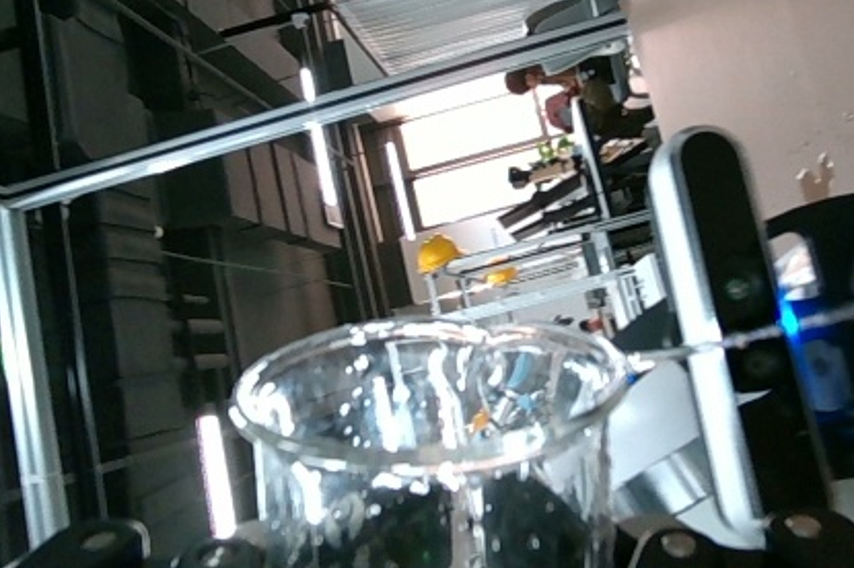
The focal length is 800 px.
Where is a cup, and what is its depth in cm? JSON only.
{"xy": [435, 499], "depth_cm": 9.7}
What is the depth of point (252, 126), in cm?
136.6
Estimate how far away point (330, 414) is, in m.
0.127
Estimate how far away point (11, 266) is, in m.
1.350
